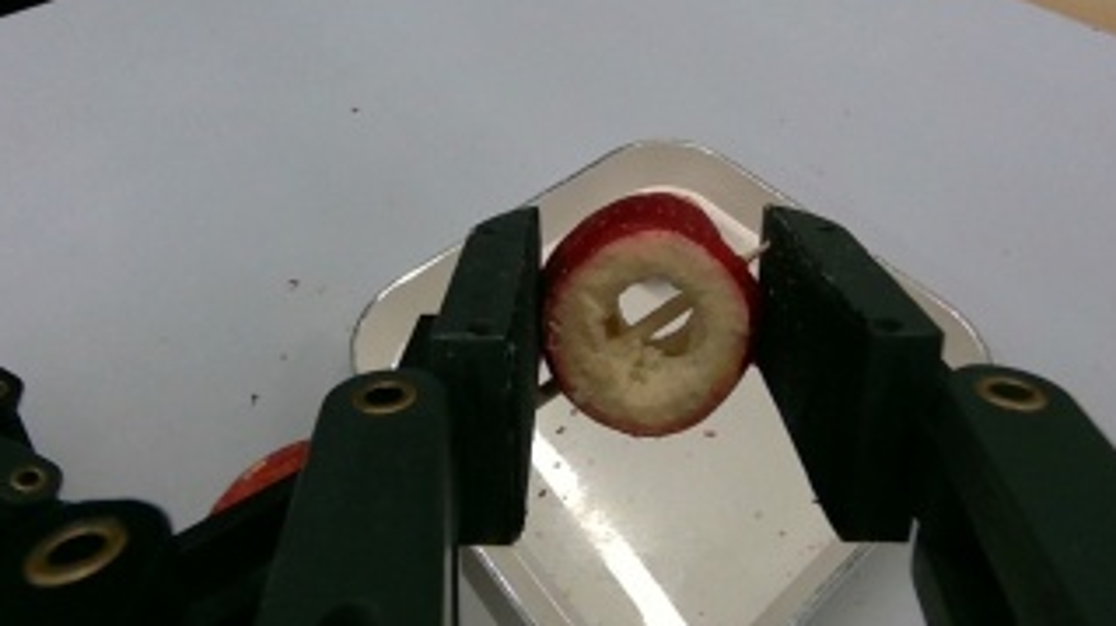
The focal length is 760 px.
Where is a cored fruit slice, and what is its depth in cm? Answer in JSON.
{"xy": [645, 379], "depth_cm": 8.1}
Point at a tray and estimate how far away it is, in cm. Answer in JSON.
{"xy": [676, 543], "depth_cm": 20.0}
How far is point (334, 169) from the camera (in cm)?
31.6
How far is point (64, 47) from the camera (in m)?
0.393
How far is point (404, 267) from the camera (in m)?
0.276
